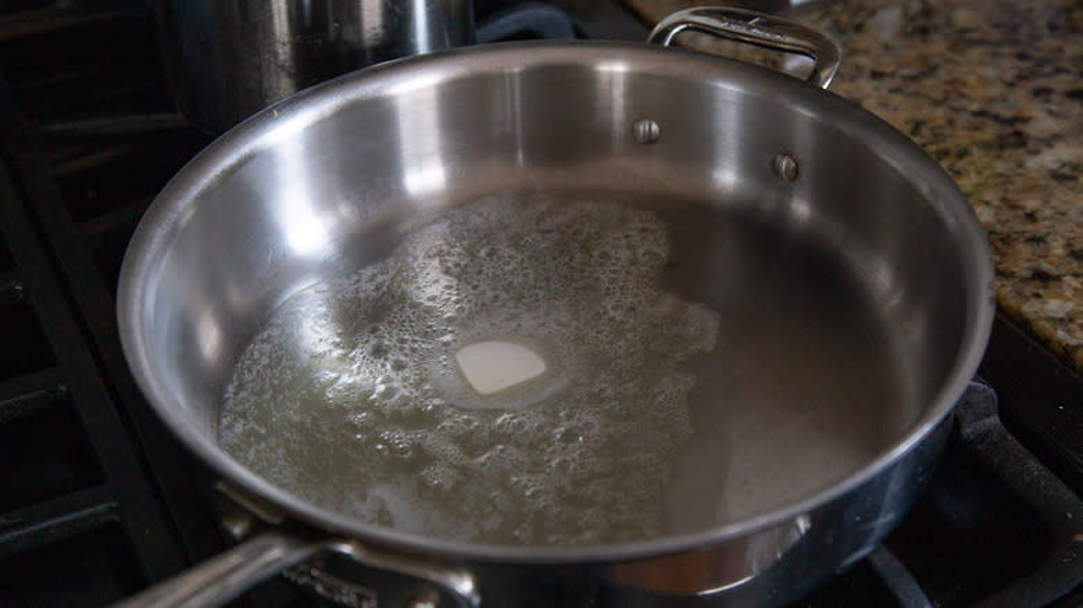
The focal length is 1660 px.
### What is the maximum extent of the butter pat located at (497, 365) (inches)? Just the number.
1.2

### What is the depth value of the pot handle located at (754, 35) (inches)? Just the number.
23.0

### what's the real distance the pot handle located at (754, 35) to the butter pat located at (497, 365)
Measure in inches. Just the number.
5.8

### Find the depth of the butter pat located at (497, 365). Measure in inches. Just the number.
22.4

